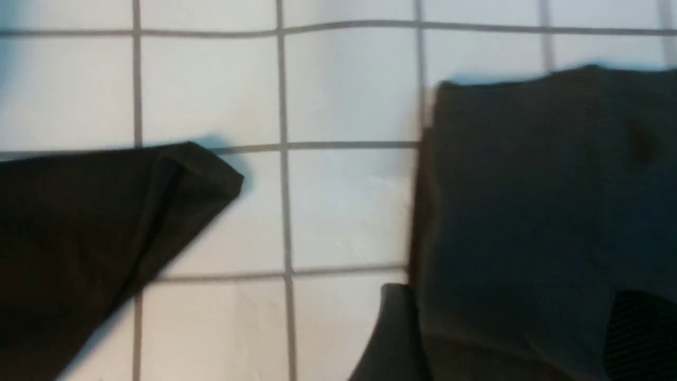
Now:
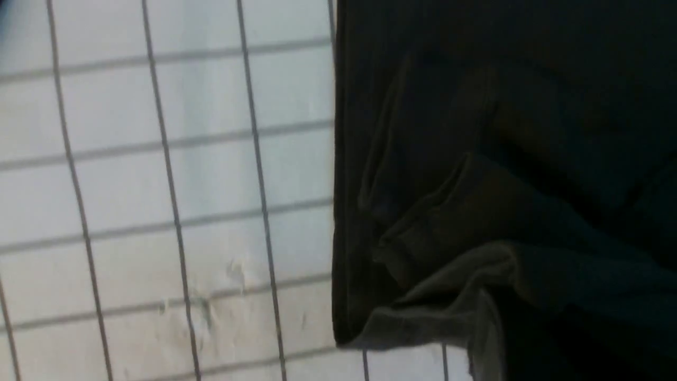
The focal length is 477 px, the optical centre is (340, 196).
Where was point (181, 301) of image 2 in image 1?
out of view
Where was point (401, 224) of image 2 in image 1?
out of view
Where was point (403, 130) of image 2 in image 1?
out of view
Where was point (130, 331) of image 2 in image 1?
out of view
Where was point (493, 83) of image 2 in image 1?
out of view
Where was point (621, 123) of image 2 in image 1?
out of view
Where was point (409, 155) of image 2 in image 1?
out of view
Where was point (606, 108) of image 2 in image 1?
out of view
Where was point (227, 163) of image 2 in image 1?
out of view
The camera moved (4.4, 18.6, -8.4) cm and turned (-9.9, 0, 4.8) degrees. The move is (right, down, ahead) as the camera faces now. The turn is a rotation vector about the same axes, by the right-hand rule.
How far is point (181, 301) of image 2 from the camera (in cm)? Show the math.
Same point in image 1: out of view, so can't triangulate
Depth ≈ 26.7 cm
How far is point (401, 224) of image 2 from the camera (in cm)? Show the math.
Same point in image 1: out of view, so can't triangulate
Depth ≈ 27.5 cm
